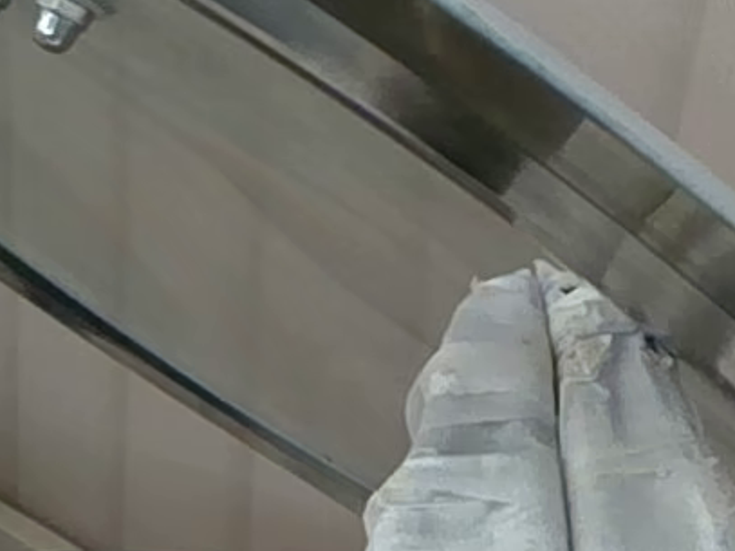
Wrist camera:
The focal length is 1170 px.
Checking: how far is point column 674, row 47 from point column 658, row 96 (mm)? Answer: 14 millimetres
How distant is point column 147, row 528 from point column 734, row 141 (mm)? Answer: 327 millimetres
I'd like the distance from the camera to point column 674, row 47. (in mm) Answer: 312 millimetres
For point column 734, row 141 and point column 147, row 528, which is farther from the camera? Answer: point column 147, row 528
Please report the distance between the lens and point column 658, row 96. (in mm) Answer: 316 millimetres
